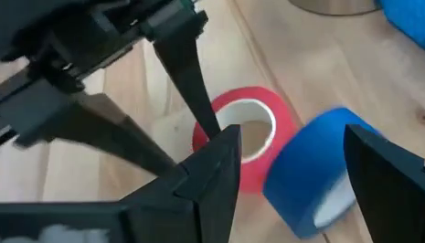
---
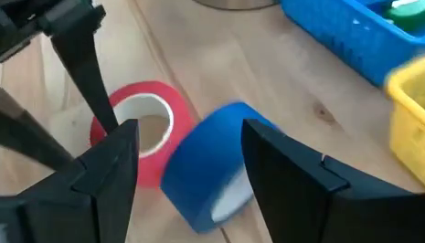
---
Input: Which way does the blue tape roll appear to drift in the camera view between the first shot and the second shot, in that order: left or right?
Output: left
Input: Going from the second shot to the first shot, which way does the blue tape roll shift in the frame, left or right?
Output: right
